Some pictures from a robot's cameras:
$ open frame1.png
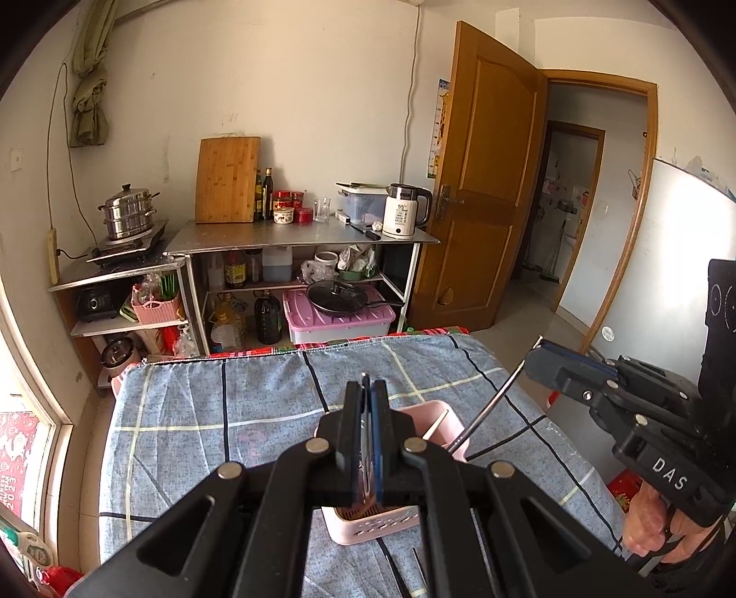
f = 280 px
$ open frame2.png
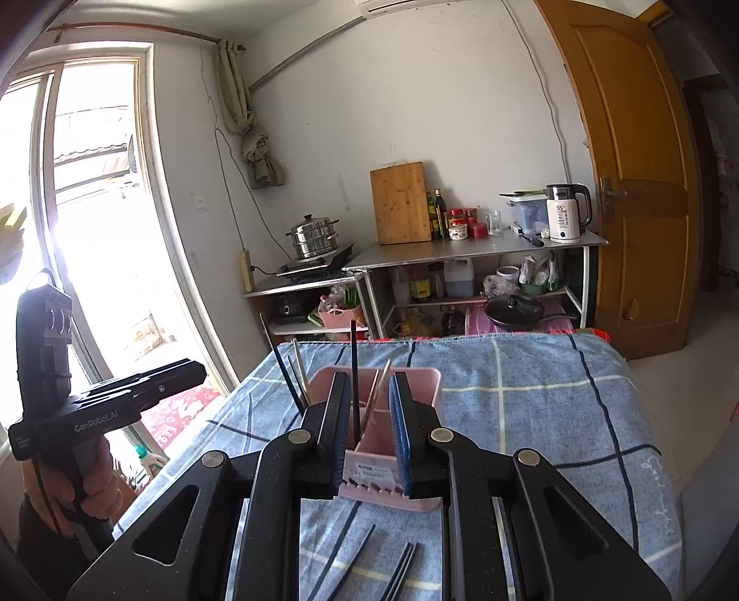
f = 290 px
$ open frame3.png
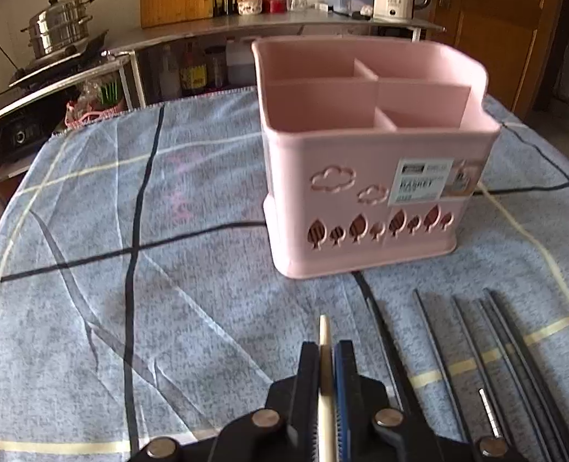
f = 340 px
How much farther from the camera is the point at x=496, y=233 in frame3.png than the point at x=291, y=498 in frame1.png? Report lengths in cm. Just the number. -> 19.7
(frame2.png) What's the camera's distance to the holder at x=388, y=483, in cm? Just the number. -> 25.7
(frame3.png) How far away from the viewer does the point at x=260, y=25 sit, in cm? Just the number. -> 96.7
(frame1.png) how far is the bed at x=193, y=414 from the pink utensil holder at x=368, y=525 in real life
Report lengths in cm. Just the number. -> 32.0
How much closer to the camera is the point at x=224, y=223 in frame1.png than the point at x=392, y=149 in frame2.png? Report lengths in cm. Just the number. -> 18.9
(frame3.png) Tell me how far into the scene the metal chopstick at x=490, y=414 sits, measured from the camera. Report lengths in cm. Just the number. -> 14.9
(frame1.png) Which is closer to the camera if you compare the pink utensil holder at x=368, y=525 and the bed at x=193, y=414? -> pink utensil holder
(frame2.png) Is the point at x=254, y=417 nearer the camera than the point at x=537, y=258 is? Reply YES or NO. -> YES.
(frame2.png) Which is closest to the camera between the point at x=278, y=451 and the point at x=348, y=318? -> point at x=278, y=451
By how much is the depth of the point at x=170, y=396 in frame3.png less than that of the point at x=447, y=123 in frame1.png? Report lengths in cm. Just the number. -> 92.4
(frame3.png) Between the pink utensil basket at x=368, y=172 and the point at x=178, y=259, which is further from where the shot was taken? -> point at x=178, y=259
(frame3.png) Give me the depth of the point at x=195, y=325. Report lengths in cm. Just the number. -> 20.7
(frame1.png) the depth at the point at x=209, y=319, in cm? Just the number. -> 127.3
